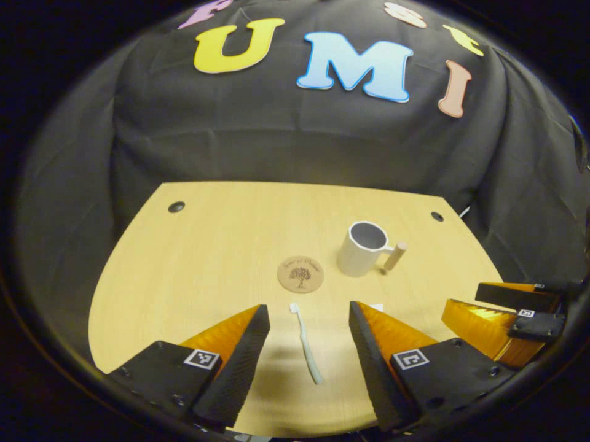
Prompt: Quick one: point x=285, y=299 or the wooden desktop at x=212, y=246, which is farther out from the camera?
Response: the wooden desktop at x=212, y=246

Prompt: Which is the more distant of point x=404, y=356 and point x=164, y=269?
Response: point x=164, y=269

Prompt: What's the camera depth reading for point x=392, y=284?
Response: 0.333m

